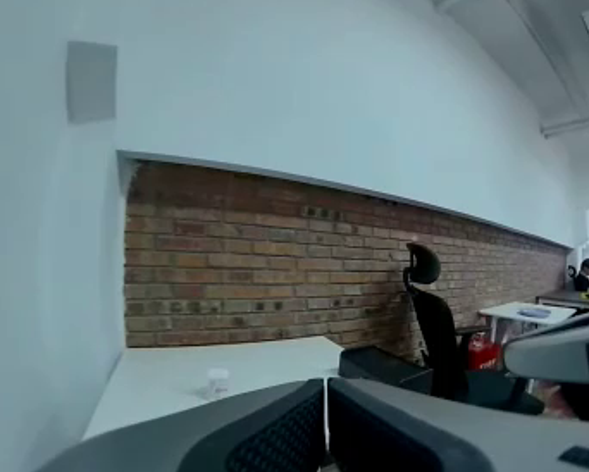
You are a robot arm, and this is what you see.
Is the spot at pixel 414,188 more distant from the camera than 20 inches?
A: No
B: Yes
B
Checking: how far is the spot at pixel 333,310 from my camera right now?
A: 22.4 inches
B: 45.8 inches
C: 10.9 inches
D: 93.8 inches
B
Would the spot at pixel 414,297 be more than 90 inches from the camera in this shot?
A: Yes
B: No
B
Determine whether the spot at pixel 495,264 is positioned farther from the camera than the spot at pixel 281,343.
A: No
B: Yes
B
Is it the spot at pixel 548,167 or the spot at pixel 326,61 that's farther from the camera?
A: the spot at pixel 548,167
B: the spot at pixel 326,61
A
For the log: distance between the spot at pixel 548,167 and the spot at pixel 326,61?
A: 124.1 inches
B: 192.1 inches
A
